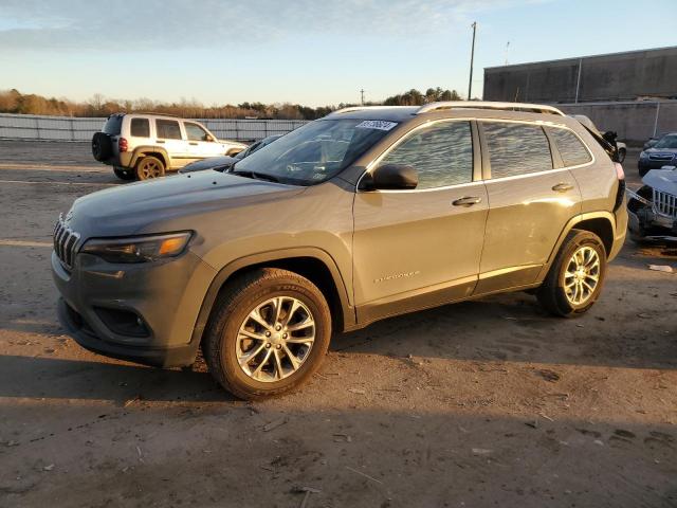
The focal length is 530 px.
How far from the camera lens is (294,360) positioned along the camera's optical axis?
3.43 meters

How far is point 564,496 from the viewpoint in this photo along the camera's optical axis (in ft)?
8.44

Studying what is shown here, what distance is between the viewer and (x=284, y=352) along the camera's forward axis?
3.40 metres

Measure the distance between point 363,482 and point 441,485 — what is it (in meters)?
0.39

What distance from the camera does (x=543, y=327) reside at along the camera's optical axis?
4.75 m

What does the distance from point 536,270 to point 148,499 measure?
3.45 metres

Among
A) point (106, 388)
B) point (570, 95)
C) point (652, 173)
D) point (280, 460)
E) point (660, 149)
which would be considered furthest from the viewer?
point (570, 95)

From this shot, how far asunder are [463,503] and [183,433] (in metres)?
1.57

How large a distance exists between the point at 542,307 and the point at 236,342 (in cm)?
309

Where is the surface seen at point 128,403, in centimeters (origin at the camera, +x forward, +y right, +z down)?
(333, -131, 94)

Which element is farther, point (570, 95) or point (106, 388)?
point (570, 95)

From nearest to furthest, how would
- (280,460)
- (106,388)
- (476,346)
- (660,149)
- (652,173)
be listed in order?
(280,460) < (106,388) < (476,346) < (652,173) < (660,149)

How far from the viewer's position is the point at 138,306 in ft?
9.68

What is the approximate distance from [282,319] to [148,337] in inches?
32.0

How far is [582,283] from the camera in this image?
16.0 ft

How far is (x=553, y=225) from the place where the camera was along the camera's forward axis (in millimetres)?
4504

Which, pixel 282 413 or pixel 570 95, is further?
pixel 570 95

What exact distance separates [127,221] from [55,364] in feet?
4.79

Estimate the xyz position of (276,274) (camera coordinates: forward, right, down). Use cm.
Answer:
(325, -38, 13)

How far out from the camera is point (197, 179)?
13.0 feet

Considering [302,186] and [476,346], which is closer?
[302,186]

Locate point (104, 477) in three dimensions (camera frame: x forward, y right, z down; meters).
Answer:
(2.64, -1.16, 1.11)

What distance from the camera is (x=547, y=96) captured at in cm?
6128
